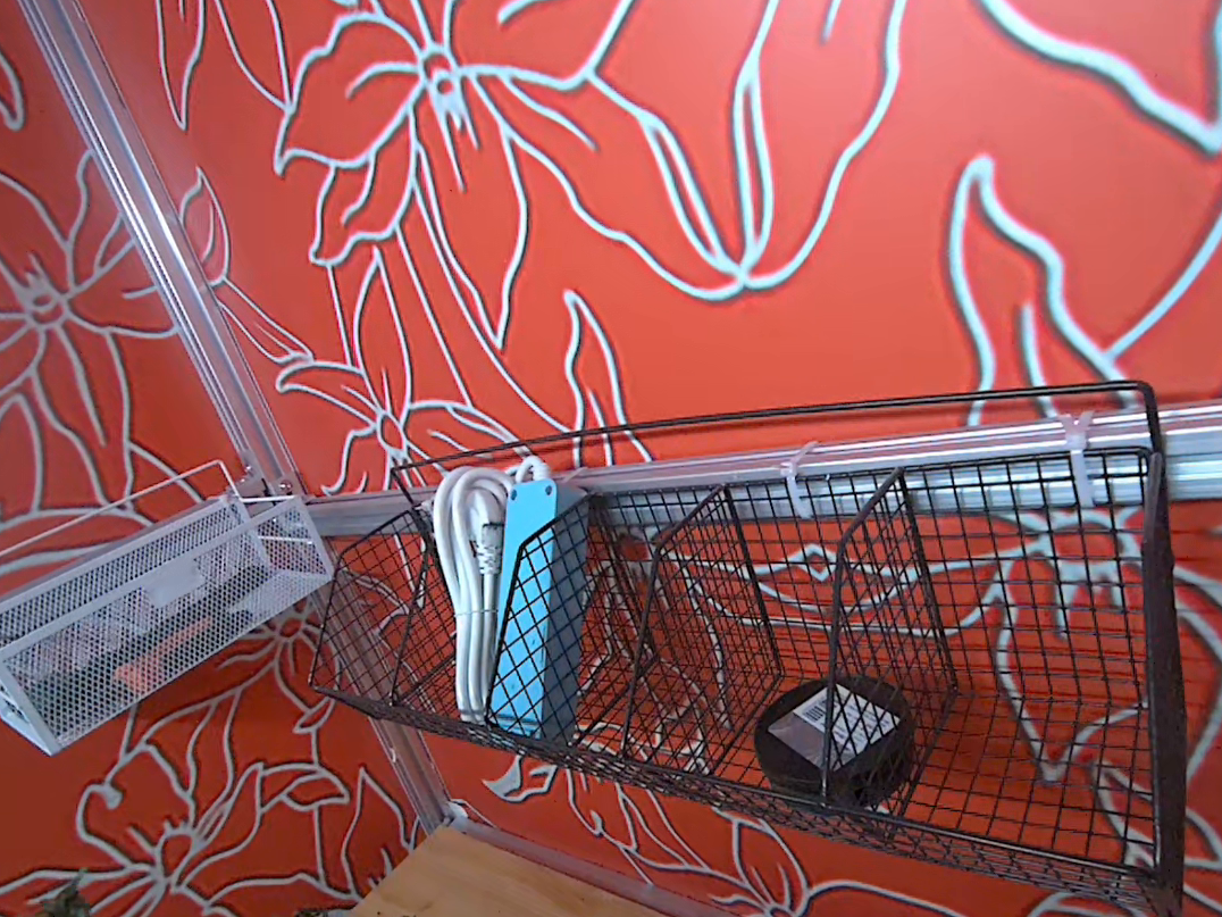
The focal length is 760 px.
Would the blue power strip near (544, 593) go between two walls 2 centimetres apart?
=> Nope.
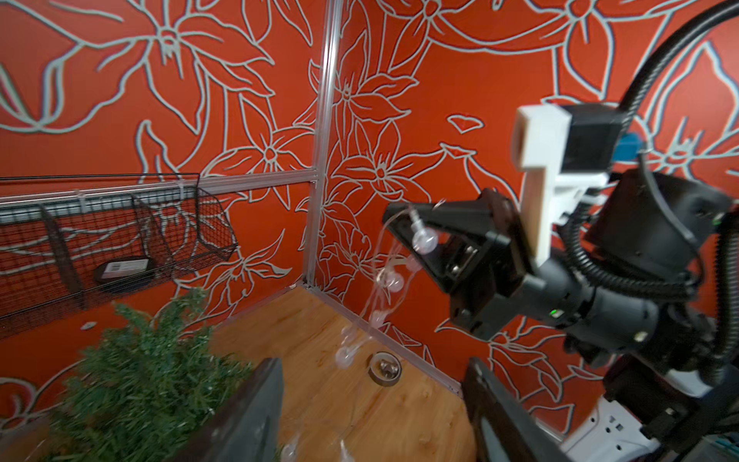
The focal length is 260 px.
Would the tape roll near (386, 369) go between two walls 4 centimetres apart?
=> Nope.
